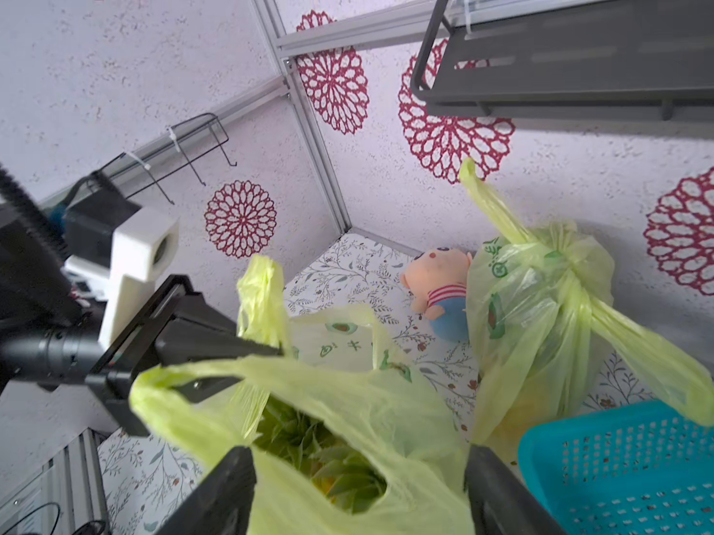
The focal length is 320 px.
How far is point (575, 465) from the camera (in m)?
0.354
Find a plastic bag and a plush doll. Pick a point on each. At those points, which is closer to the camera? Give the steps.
Plastic bag: at (539, 275), depth ≈ 31.8 cm
Plush doll: at (433, 275), depth ≈ 56.1 cm
Depths: 31.8 < 56.1
Closer: plastic bag
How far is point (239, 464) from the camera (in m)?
0.087
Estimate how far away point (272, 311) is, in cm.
23.5
